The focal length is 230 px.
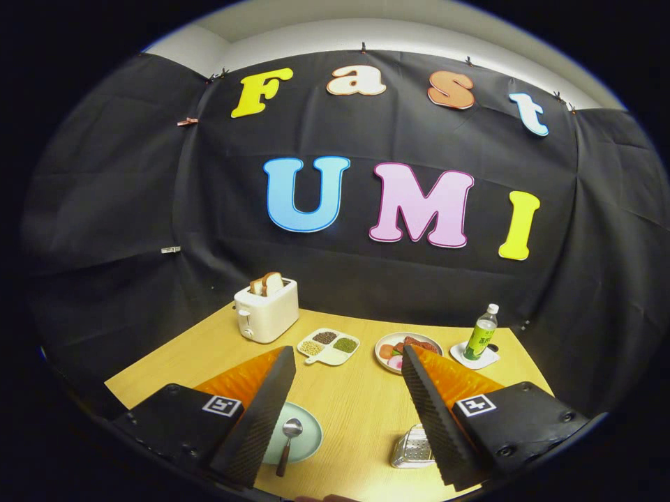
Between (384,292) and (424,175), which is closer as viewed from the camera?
(424,175)

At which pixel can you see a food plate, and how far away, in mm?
[389, 346], 629 mm

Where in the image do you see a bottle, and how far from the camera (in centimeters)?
[481,332], 48.8 centimeters

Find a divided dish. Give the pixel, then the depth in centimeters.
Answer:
(328, 346), 63.3 centimeters

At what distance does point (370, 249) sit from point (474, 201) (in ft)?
1.498

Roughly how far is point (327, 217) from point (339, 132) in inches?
15.25

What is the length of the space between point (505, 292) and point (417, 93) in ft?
3.381

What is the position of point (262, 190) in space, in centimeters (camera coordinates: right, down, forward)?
(-29.5, -28.1, 86.9)

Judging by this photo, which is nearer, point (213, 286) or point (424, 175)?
point (424, 175)

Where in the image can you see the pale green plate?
(309, 439)

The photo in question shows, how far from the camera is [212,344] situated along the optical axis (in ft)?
1.954

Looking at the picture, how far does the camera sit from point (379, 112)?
720mm

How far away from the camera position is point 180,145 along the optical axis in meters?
0.842

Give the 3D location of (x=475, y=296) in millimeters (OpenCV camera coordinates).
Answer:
(569, 210, 787)

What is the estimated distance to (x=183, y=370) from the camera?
1.432 feet

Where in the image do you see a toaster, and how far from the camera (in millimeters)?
(266, 312), 615 millimeters

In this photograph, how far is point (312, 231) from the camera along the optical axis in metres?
0.863

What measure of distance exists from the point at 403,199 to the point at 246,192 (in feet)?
2.054

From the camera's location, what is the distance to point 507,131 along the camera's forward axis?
618 mm

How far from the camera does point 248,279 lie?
0.982 m

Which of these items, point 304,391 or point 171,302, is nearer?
point 304,391

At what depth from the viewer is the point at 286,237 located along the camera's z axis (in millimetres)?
891

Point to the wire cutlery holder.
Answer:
(412, 447)
